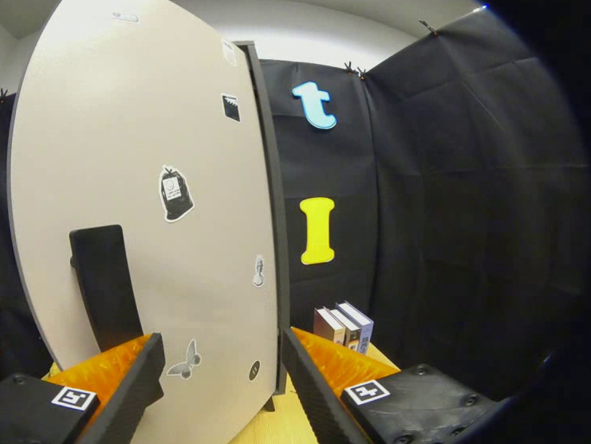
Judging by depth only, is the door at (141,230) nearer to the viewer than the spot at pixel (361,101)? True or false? True.
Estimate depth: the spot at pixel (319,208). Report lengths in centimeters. Roughly 116.0 centimeters.
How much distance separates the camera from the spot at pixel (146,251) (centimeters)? Approximately 18.0 centimeters.
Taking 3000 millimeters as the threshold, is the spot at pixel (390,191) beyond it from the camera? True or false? False.
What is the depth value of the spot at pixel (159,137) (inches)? Around 7.8 inches.
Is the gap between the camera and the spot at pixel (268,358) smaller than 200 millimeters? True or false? False.
